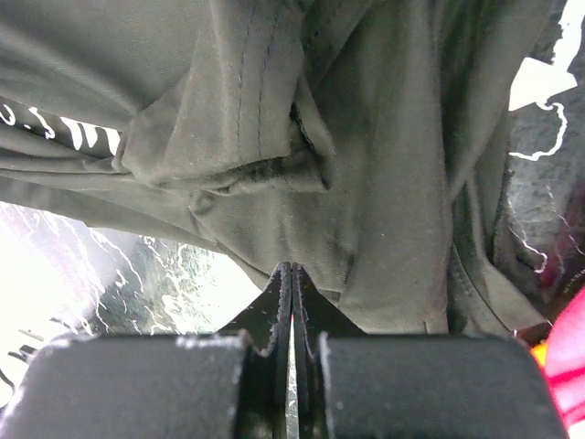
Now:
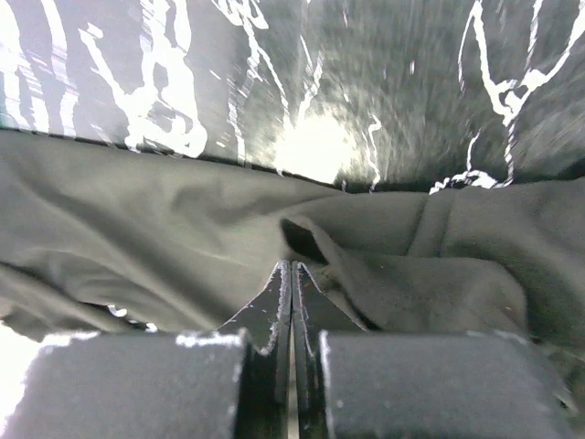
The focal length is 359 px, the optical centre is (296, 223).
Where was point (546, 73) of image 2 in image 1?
out of view
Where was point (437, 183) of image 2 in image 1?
out of view
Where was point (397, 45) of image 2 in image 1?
out of view
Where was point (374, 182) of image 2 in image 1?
out of view
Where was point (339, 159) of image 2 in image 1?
out of view
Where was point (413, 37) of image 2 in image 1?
out of view
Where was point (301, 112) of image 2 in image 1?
out of view
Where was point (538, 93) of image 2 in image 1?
out of view
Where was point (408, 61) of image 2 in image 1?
out of view
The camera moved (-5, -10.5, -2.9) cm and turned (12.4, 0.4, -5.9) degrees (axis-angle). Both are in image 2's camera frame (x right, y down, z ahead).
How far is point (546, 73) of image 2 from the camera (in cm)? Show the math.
Match in image 1: out of view, so can't triangulate
Estimated depth ~ 12.0 cm
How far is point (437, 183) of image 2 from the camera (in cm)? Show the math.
Match in image 1: out of view, so can't triangulate
Estimated depth ~ 14.8 cm
